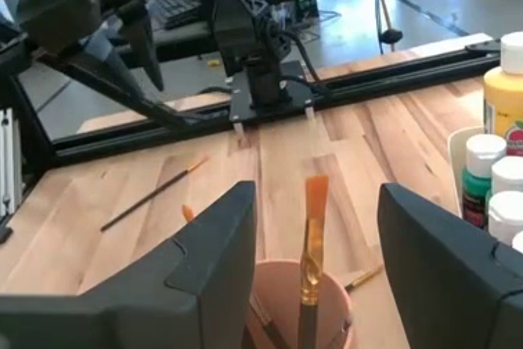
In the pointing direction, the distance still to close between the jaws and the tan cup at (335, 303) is 0.077 m.
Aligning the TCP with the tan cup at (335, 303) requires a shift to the right.
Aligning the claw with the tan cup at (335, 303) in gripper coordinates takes 0.015 m to the right and 0.089 m down.
